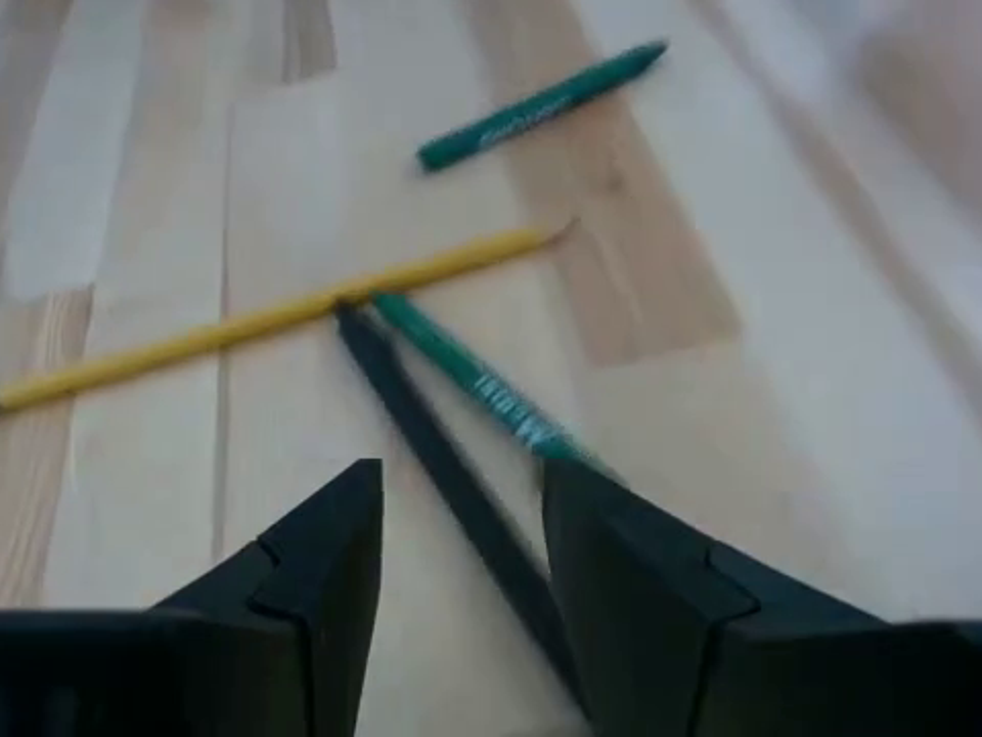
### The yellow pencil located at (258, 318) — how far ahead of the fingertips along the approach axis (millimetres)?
87 mm

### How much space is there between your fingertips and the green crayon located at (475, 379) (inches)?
2.3 in

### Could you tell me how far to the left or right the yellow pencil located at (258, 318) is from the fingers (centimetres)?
5.2 cm left

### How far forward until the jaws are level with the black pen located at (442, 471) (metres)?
0.040 m

